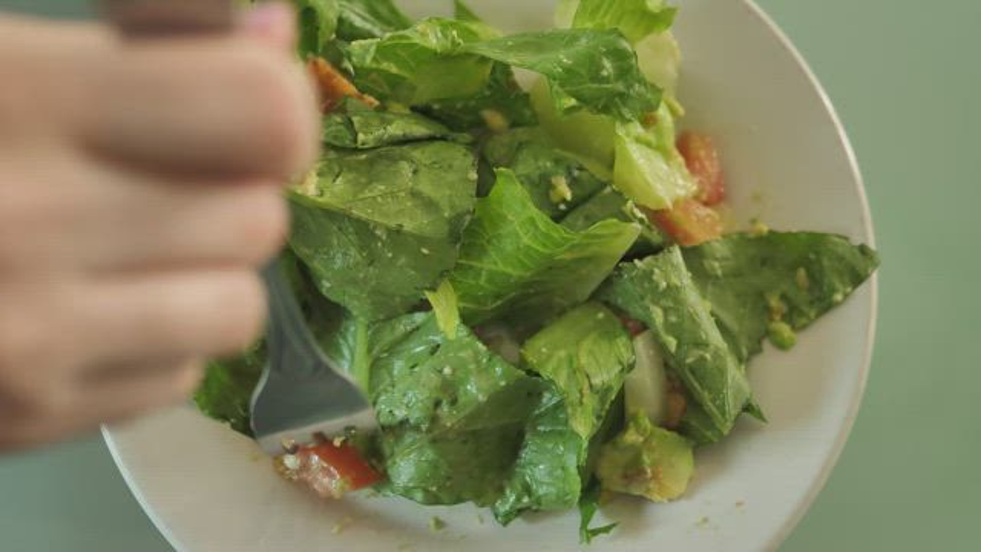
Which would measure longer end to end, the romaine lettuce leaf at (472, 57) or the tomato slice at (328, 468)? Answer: romaine lettuce leaf
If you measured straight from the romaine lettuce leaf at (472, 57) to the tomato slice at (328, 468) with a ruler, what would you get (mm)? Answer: 122
